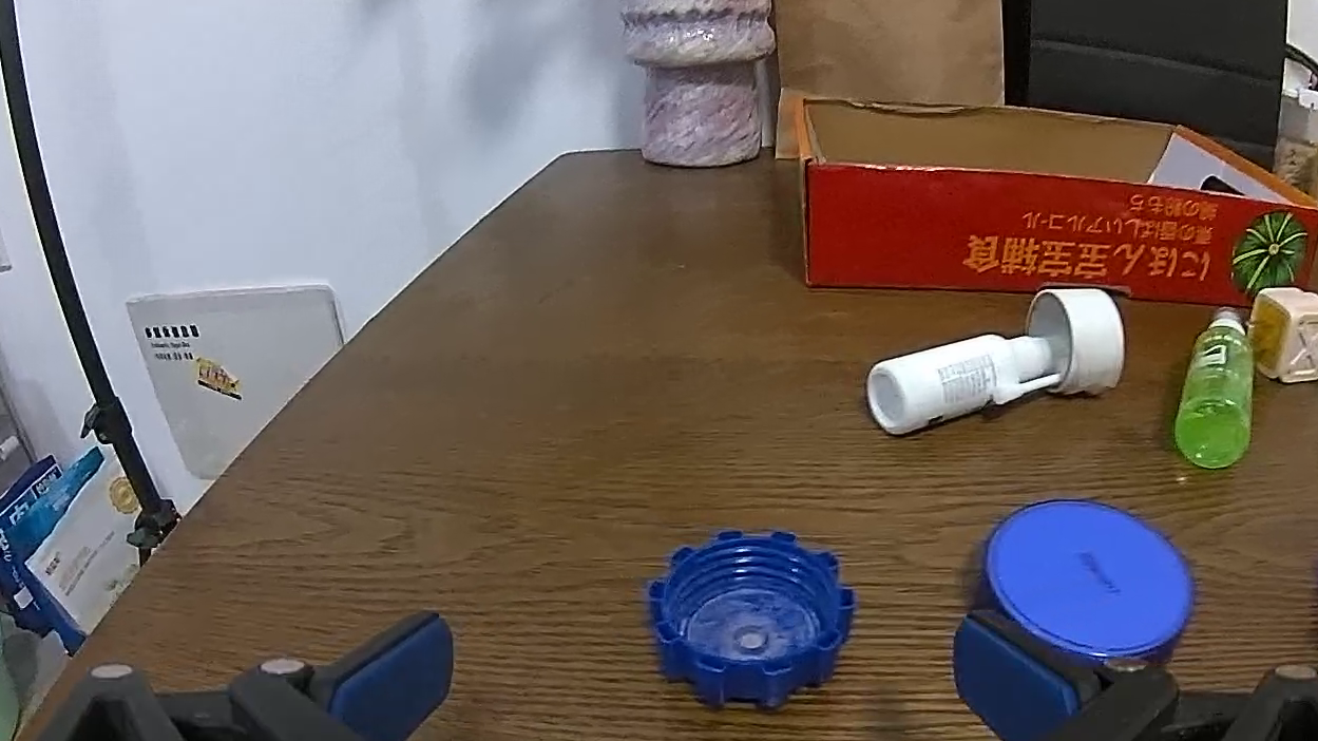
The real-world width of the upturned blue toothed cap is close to 2.1 inches.
